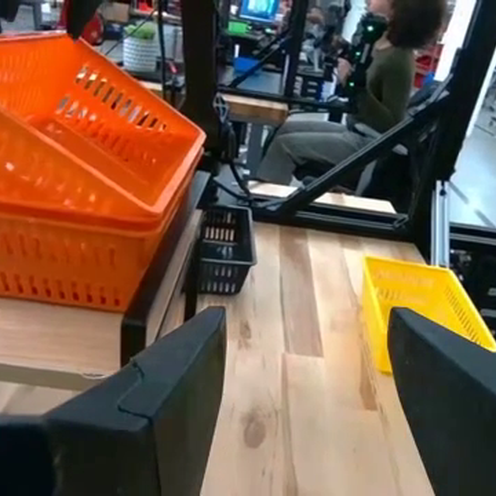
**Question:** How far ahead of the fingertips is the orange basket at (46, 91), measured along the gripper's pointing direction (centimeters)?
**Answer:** I'd say 23.1 cm.

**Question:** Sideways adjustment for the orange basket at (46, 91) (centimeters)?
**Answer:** Probably 17.0 cm to the left.

